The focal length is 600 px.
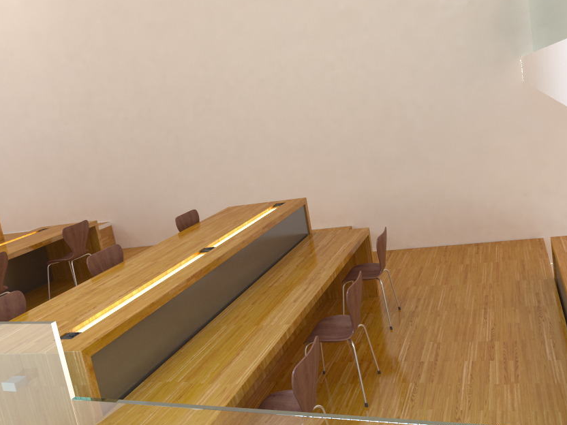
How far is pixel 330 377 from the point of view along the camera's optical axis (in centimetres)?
384

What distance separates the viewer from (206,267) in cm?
348

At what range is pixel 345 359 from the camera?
407 centimetres

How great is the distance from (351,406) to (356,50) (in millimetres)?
4011

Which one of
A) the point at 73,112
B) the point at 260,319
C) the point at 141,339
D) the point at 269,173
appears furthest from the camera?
the point at 73,112

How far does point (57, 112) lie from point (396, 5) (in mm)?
4365

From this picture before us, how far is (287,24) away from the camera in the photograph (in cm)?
648

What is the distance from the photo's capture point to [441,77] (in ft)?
20.0

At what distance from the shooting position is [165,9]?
6889mm

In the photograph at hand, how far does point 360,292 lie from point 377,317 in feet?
4.15

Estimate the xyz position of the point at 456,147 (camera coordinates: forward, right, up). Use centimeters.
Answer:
(620, 174, 66)

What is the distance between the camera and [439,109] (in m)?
6.18

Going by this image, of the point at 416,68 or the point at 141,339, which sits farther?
the point at 416,68

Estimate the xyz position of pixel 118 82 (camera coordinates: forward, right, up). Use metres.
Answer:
(7.29, -2.00, 1.58)

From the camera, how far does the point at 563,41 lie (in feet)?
6.74

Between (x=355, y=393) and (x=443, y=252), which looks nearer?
(x=355, y=393)

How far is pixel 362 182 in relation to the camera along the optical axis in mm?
6593

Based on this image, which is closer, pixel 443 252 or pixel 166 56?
pixel 443 252

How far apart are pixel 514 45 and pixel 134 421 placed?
5.11 meters

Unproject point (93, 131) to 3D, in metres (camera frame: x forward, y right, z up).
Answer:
(7.55, -2.39, 1.02)

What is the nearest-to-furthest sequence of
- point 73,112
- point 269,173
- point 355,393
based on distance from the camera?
point 355,393 → point 269,173 → point 73,112

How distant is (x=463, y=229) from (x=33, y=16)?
5739 millimetres

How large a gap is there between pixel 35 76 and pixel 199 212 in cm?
278
